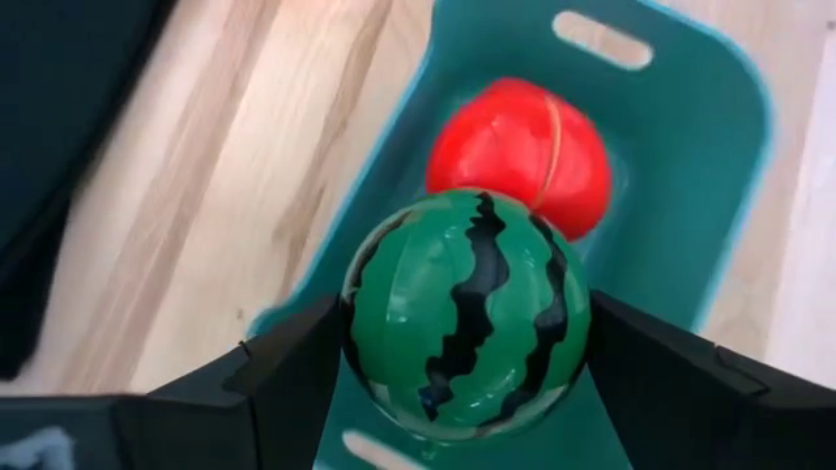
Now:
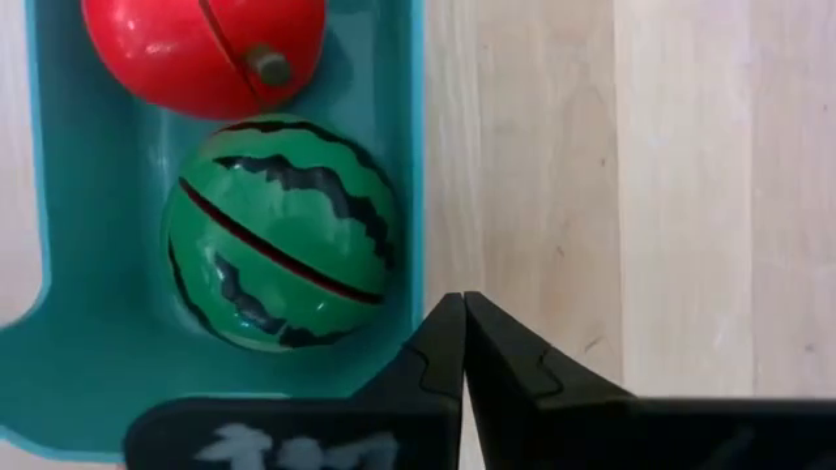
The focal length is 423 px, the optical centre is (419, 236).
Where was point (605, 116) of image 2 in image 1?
[757, 347]
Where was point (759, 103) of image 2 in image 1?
out of view
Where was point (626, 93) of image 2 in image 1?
[779, 334]
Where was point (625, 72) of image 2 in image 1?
[782, 316]
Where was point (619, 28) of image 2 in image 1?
[785, 279]
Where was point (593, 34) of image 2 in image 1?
[762, 276]
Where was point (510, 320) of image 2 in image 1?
on the gripper
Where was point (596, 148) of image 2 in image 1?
hidden
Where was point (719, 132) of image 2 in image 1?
out of view
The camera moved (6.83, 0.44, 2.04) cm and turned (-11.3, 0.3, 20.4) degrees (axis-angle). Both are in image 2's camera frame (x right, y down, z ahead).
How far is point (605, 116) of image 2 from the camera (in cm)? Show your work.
In image 1: (757, 347)
Lens distortion: small
With the camera's turn undone = (757, 347) rotated by (11.3, -0.3, -20.4) degrees = (755, 141)
Shift in x = 755 − 605 = 150 px
Pixels from centre = 755 − 419 = 336 px
Depth = (focal length × move right − pixels from centre × move ahead) / shift = (423 × 6.83 − 336 × 2.04) / 150 = (2889.09 − 685.44) / 150 = 2203.65 / 150 = 14.7 cm
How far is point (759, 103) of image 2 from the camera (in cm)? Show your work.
In image 1: out of view, so can't triangulate
Depth by eye ≈ 14.3 cm
